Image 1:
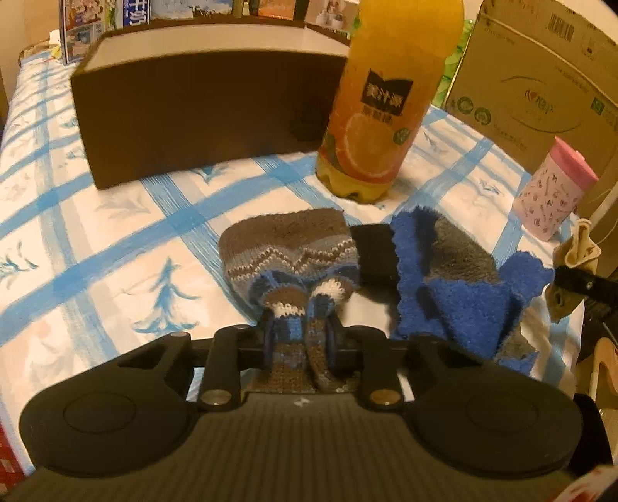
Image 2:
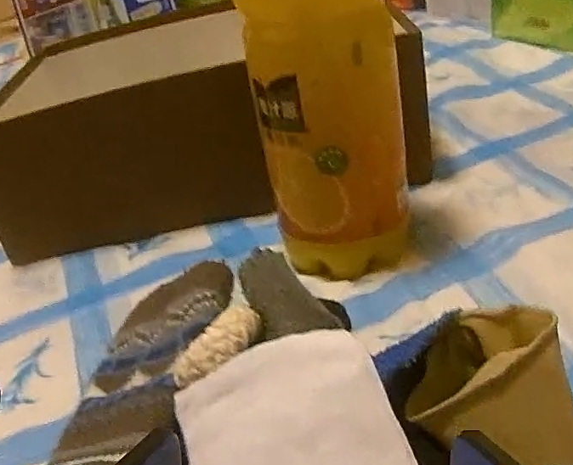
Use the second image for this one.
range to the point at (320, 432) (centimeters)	20.1
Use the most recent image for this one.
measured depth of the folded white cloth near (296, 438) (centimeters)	20.2
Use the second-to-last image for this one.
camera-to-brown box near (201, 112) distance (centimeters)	22.1
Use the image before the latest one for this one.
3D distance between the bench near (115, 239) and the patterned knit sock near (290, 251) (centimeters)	14.6
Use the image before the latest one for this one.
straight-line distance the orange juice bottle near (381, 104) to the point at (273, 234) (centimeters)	13.8
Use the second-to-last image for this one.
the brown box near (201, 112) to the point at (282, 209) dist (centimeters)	11.3
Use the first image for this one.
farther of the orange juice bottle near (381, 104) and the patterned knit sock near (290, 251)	orange juice bottle
